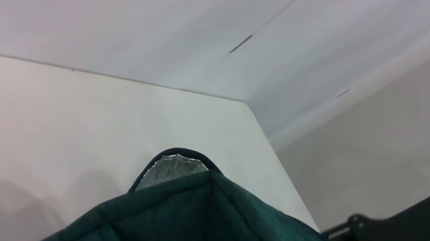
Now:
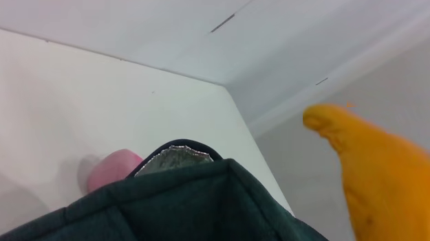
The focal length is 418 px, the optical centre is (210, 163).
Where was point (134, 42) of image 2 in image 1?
[155, 66]
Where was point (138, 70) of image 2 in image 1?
[159, 92]
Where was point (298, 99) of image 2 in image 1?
[320, 110]
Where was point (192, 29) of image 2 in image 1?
[210, 51]
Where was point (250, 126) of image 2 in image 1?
[272, 139]
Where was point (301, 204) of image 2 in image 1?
[326, 216]
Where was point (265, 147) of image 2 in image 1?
[289, 159]
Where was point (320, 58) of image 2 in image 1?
[341, 71]
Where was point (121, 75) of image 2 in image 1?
[143, 98]
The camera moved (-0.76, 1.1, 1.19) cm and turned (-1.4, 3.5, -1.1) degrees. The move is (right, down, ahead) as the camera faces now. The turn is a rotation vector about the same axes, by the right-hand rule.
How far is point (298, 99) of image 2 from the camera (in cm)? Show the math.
In image 1: (320, 110)
Lens distortion: small
Without the rotation = (320, 110) rotated by (1.4, -3.5, 1.1) degrees = (294, 102)
Disparity in x = 294 - 298 = -4 px, too small to triangulate
Estimated depth ≈ 133.0 cm
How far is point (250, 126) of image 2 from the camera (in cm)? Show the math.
In image 1: (272, 139)
Lens distortion: small
Without the rotation = (272, 139) rotated by (1.4, -3.5, 1.1) degrees = (247, 130)
Disparity in y = 130 - 126 = 4 px, too small to triangulate
Estimated depth ≈ 139.4 cm
